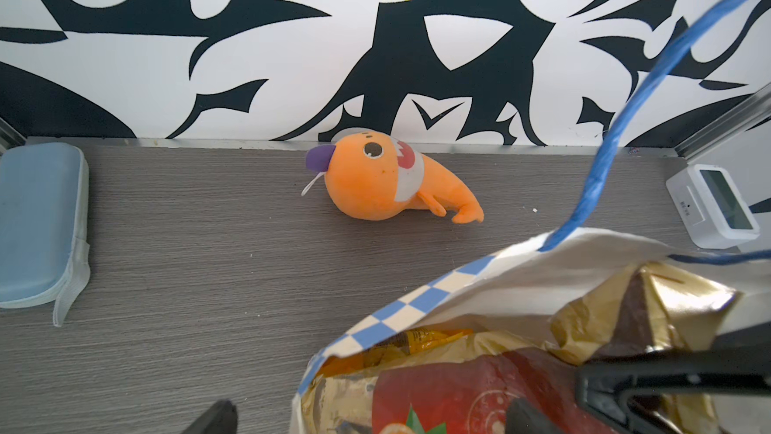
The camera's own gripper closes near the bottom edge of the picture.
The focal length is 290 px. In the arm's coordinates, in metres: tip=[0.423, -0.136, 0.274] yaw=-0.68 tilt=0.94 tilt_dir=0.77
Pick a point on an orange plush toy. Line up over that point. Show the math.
Orange plush toy: pixel (382, 179)
Where the gripper would land: (326, 411)
Offset right in the picture ≈ 0.044 m
Offset up in the picture ≈ 0.219 m
Picture right, in the arm's axes = (cos(yaw), sin(yaw)) = (cos(-0.68), sin(-0.68)) = (0.778, -0.629)
Picture up, in the arm's axes = (-sin(yaw), cos(yaw)) = (0.629, 0.778)
Move = offset right × picture right + offset up × picture up = 0.044 × (0.778, -0.629) + 0.219 × (0.629, 0.778) = (0.172, 0.143) m
Target = tip + move = (0.423, -0.136) + (0.172, 0.143) = (0.595, 0.007) m
Length of the move = √(0.172² + 0.143²) = 0.224 m
Already lined up (within 0.02 m)? 0.224 ≥ 0.02, so no
